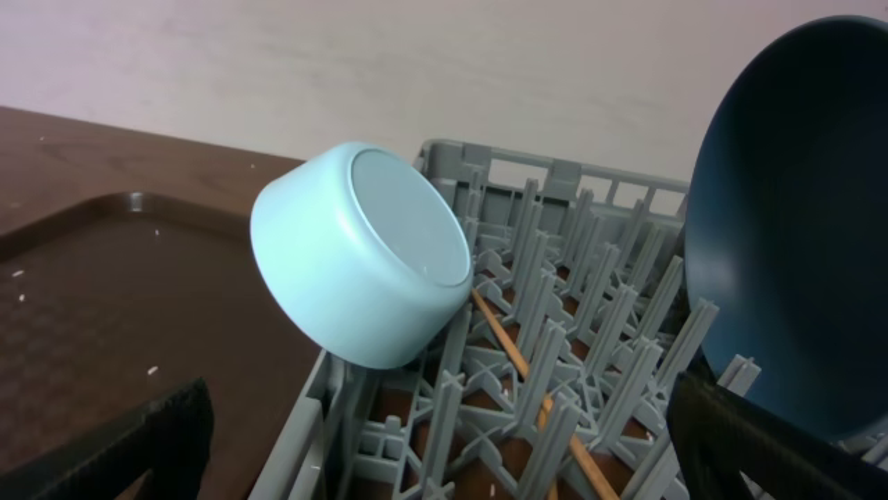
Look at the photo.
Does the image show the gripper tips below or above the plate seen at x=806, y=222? The gripper tips appear below the plate seen at x=806, y=222 in the image.
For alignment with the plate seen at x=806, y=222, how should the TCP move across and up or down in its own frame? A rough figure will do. Shift 21 cm to the right and 2 cm down.
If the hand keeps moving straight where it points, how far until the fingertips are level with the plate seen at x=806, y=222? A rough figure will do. Still 17 cm.
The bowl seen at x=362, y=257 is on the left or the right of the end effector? It's left for the bowl.
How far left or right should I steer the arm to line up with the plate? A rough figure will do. Approximately 21 cm to the right.
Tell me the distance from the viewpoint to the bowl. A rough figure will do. Roughly 18 cm from the viewpoint.
